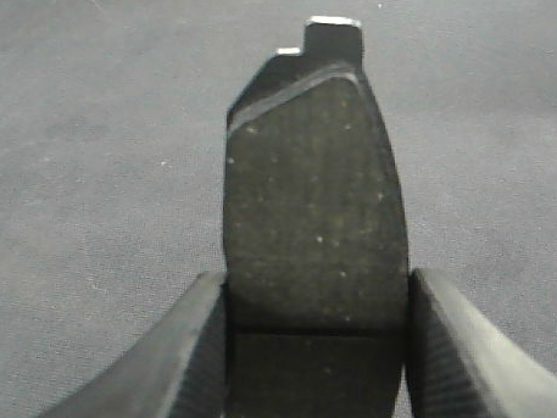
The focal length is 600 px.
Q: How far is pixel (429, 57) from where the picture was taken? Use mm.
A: Approximately 703 mm.
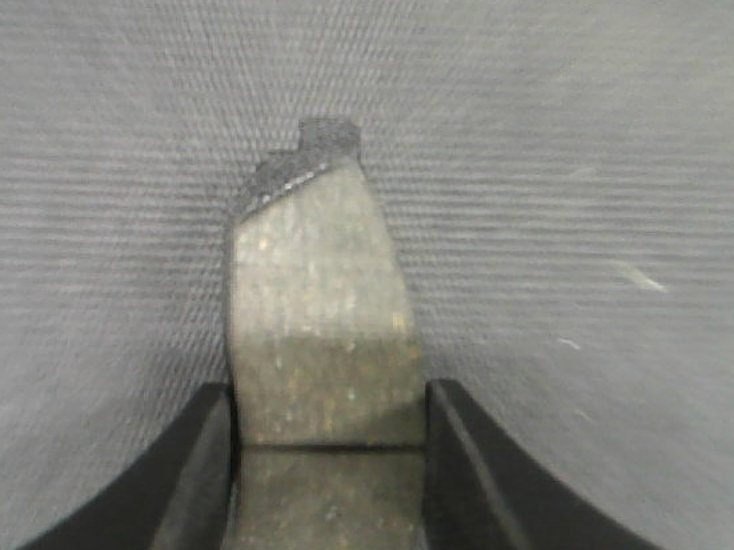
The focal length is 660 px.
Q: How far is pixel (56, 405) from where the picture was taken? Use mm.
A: Approximately 130 mm.
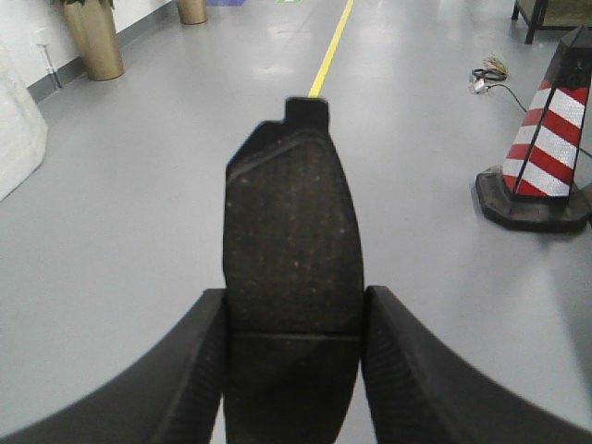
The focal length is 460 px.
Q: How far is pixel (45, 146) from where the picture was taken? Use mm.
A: Approximately 2394 mm.
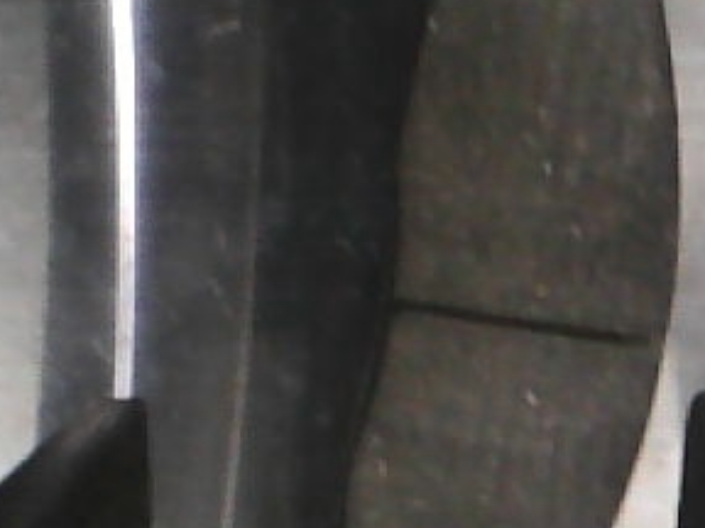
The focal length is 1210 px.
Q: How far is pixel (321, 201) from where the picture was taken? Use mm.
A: Approximately 160 mm.
